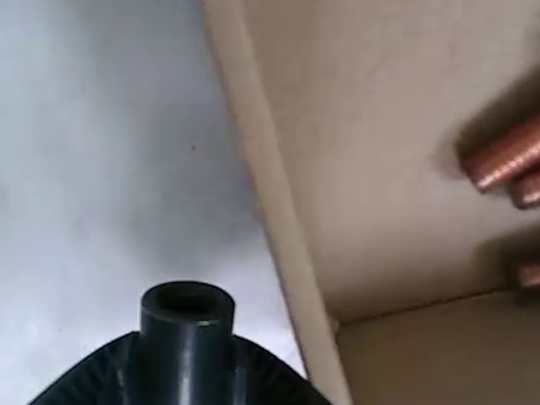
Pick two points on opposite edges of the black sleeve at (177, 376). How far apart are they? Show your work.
True size ≈ 2.6 cm
Edge pixels: (118, 376), (247, 376)
Size in the image = 247 − 118 = 129 px
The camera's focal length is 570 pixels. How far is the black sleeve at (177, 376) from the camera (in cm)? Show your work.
Depth = focal length × true size / size in the image = 570 × 2.6 / 129 = 11.5 cm
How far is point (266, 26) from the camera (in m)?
0.12
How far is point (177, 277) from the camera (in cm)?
14.6
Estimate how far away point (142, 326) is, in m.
0.12
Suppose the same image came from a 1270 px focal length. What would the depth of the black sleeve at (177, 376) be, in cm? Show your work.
Depth = focal length × true size / size in the image = 1270 × 2.6 / 129 = 25.6 cm
